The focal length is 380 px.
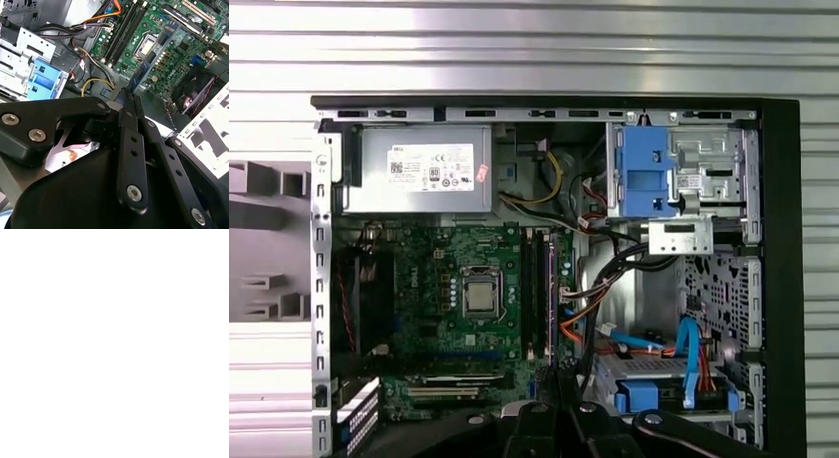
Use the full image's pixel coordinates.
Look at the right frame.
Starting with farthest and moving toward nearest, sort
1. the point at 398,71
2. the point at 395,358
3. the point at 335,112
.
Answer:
the point at 398,71, the point at 395,358, the point at 335,112

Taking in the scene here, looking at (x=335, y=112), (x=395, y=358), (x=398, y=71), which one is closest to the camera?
(x=335, y=112)

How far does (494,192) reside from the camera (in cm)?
37.9

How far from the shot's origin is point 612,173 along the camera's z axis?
0.34 meters

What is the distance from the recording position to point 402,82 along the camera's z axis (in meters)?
0.50

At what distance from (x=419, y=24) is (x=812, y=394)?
74.0 centimetres

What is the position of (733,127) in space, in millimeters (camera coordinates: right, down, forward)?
(186, -99, 348)

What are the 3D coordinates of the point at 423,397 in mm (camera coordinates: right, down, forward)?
(-138, 206, 475)

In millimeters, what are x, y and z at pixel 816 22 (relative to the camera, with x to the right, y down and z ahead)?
(396, -295, 522)

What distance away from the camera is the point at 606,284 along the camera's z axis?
430mm

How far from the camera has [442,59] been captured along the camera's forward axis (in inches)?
19.84

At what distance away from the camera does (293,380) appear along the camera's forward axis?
487 millimetres

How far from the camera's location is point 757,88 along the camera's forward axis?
519 millimetres

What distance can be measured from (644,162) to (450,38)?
1.102 feet

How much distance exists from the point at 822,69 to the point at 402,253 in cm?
62.6

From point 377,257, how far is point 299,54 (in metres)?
0.32

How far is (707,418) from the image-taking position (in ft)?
1.14

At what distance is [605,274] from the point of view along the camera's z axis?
17.19 inches

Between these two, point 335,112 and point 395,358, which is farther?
point 395,358

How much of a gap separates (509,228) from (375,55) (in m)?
0.29

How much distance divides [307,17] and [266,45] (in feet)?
0.22

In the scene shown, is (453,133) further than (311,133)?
No

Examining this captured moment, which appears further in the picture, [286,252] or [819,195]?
[819,195]
